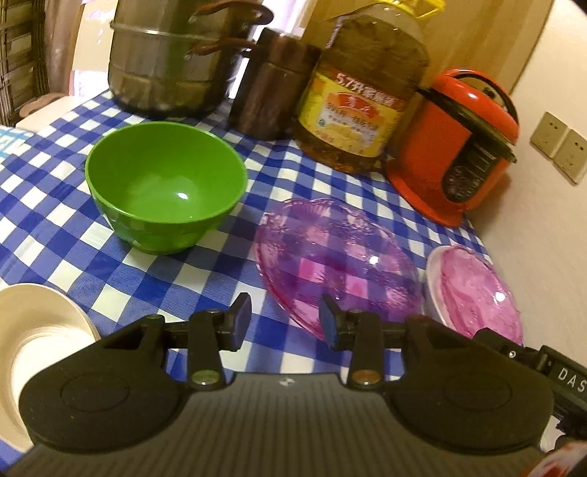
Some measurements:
Relative to the camera, point <315, 102> sits at a depth of 41.0 cm.
Relative to the camera, point <200, 146> sits at a depth of 27.6 cm.
Relative to the camera, point <174, 311> sits at a depth of 20.9 cm.
Relative to the camera, point <210, 126> sits at a depth of 44.1 cm.
